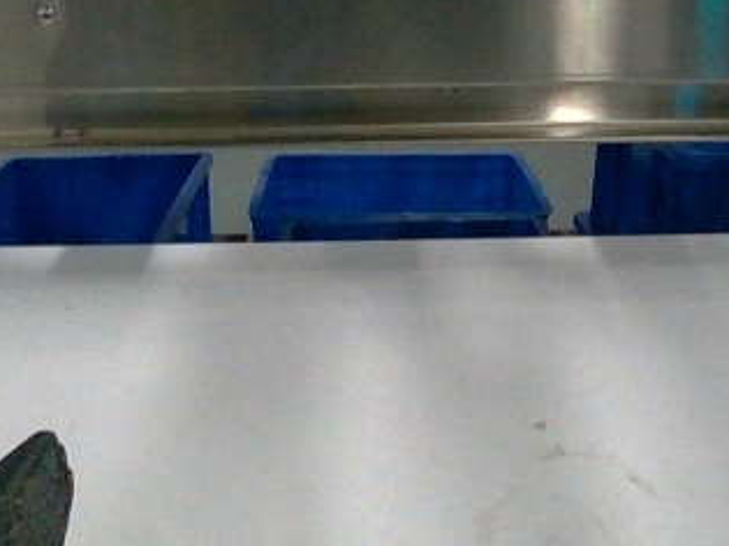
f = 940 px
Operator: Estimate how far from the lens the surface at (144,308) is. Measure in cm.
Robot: Its depth is about 51.7 cm.
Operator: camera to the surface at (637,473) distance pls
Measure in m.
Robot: 0.399 m or so.
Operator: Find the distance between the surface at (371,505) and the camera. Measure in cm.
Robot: I'd say 38.6 cm.
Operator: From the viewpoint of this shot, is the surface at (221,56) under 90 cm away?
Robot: Yep
